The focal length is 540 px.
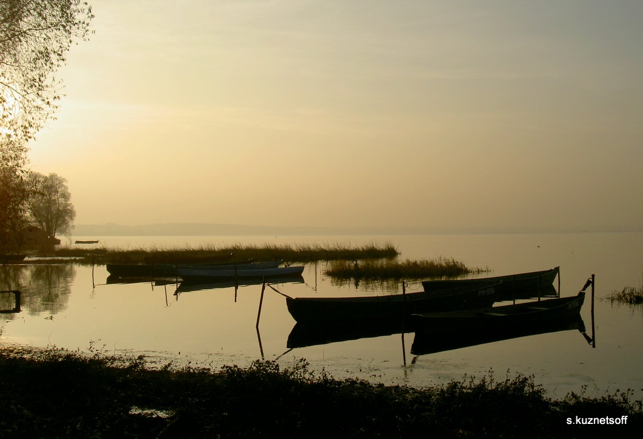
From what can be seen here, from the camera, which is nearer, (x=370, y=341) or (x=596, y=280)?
(x=370, y=341)

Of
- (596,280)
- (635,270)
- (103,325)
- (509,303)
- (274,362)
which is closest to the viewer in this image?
(274,362)

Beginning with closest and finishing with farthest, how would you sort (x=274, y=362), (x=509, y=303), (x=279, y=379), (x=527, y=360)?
(x=279, y=379)
(x=274, y=362)
(x=527, y=360)
(x=509, y=303)

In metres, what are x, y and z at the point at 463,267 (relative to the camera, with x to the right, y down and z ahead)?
(11.91, 3.99, 45.38)

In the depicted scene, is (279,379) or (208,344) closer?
(279,379)

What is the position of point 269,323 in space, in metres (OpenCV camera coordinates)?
(-2.09, 4.13, 21.62)

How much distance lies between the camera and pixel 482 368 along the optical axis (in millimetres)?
14133

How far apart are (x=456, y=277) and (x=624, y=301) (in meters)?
14.8

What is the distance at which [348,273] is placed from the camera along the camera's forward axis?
40219mm

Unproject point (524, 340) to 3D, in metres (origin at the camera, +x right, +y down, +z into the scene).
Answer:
(6.87, 4.08, 18.33)

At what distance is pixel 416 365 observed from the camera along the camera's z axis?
47.1 ft

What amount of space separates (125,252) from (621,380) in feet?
182

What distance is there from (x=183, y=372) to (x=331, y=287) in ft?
77.2

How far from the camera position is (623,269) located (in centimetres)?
4956

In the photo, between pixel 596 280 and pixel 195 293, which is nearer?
pixel 195 293

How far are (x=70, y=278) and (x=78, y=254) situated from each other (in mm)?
27980

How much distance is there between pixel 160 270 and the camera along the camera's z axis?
4372 cm

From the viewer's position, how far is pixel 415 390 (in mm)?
10766

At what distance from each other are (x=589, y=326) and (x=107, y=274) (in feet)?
125

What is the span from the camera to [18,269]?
47.6 m

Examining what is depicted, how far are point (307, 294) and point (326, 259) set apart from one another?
93.5 feet

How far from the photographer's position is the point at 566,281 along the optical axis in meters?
40.4

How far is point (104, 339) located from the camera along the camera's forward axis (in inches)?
712
